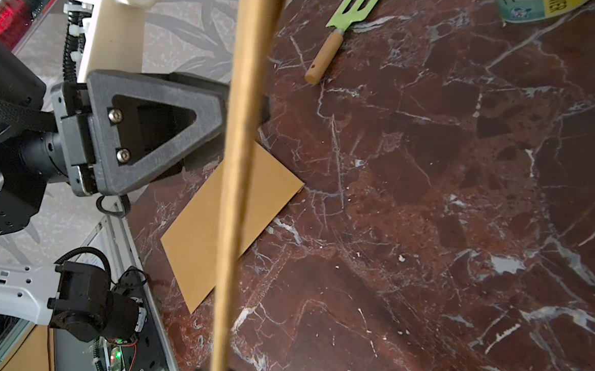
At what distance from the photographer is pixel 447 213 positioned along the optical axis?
14.78 inches

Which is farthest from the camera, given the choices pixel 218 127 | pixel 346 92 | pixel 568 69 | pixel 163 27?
pixel 163 27

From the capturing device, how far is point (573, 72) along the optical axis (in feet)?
1.267

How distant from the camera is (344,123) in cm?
49.3

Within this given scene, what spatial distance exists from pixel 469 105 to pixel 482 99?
12mm

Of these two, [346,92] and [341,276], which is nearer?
[341,276]

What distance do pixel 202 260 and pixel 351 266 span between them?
22.6 centimetres

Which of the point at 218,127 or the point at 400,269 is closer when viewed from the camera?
the point at 218,127

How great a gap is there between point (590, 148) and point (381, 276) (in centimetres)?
19.0

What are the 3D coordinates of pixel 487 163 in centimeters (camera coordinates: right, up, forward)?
(17.1, 1.9, 38.2)

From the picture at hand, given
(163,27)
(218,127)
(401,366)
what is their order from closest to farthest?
(218,127) → (401,366) → (163,27)

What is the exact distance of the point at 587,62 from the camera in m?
0.386

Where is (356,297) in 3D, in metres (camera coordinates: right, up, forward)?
(0.054, -0.106, 0.376)

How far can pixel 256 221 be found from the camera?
482mm

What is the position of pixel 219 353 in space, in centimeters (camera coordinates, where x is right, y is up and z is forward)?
(-1.9, -3.7, 8.0)

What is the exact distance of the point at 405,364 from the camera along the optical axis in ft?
1.086

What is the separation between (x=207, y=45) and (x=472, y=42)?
473mm

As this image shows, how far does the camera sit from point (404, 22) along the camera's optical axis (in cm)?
52.3

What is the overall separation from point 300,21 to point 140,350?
59.5 cm

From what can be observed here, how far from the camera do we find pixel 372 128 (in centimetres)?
46.7

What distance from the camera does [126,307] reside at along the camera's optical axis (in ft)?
1.567

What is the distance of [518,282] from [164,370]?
40.8 cm
